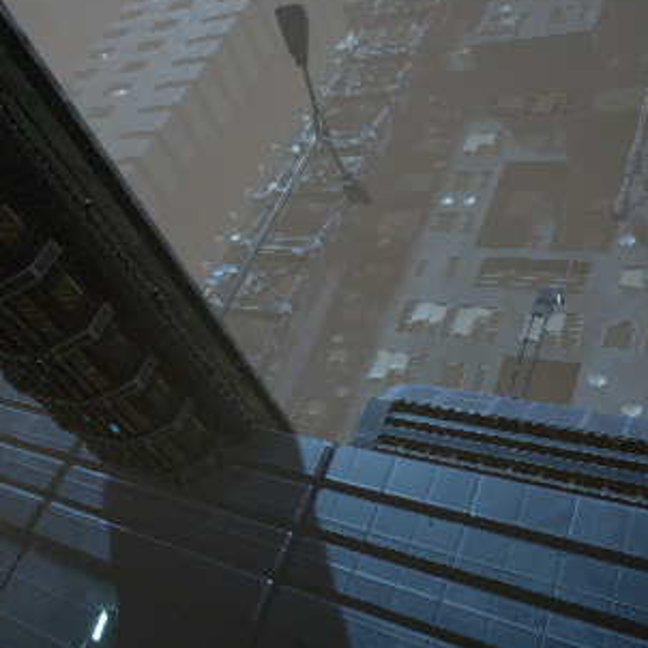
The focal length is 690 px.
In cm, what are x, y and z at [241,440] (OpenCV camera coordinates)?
(-169, 237, 1349)

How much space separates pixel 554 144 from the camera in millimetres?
37550

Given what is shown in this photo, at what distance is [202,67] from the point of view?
56218 mm

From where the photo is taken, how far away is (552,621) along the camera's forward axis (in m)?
9.92

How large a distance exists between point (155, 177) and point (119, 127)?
6.19 metres

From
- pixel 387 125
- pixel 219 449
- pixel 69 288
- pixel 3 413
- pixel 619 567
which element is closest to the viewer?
pixel 69 288

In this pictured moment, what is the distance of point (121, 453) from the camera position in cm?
1285

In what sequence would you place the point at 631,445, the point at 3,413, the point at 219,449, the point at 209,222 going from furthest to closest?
1. the point at 209,222
2. the point at 3,413
3. the point at 219,449
4. the point at 631,445

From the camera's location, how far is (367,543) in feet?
37.8

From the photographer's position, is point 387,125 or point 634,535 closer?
point 634,535

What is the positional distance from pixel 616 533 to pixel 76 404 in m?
8.61

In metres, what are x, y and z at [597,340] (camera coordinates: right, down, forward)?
(11.00, 0.79, 29.30)

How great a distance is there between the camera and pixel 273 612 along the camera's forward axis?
441 inches

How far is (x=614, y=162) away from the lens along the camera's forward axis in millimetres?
39156

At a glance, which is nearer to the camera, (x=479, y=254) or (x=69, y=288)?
(x=69, y=288)

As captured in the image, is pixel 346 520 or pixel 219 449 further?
pixel 219 449

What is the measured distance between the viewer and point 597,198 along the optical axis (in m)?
40.4

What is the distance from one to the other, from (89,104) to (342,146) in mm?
31033

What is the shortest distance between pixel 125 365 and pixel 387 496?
5.05m

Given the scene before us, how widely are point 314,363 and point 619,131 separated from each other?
1979 cm

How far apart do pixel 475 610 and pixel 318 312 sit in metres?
24.4

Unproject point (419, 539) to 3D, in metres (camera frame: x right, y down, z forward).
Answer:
(1.54, 3.59, 11.28)

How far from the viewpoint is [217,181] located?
6069 centimetres
